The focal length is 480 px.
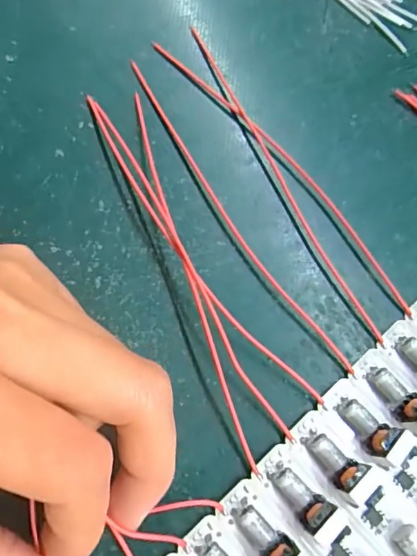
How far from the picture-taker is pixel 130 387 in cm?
11.7

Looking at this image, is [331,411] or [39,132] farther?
[39,132]

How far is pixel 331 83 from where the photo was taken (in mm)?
189

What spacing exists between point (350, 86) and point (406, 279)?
0.261 ft

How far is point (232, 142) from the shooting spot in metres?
0.180

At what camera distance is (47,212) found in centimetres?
16.8

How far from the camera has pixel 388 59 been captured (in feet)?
0.633

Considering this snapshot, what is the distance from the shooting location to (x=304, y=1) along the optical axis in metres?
0.196

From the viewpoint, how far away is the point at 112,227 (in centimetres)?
16.9

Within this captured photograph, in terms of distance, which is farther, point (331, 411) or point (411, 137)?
point (411, 137)

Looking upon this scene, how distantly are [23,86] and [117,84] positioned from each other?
0.036 m

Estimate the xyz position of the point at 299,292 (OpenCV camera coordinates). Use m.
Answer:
(0.032, 0.005, 0.168)

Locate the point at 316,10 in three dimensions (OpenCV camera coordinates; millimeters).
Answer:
(45, -110, 195)

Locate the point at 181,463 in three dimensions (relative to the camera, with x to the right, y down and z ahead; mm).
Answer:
(-9, 58, 151)

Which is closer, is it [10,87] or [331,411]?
[331,411]

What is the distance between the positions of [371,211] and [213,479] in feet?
0.358

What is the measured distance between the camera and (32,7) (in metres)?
0.192

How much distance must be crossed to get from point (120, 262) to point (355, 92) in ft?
0.374

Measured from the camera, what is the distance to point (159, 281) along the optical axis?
0.165m

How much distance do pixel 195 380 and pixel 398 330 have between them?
7.1 cm

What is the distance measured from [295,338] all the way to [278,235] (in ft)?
0.124
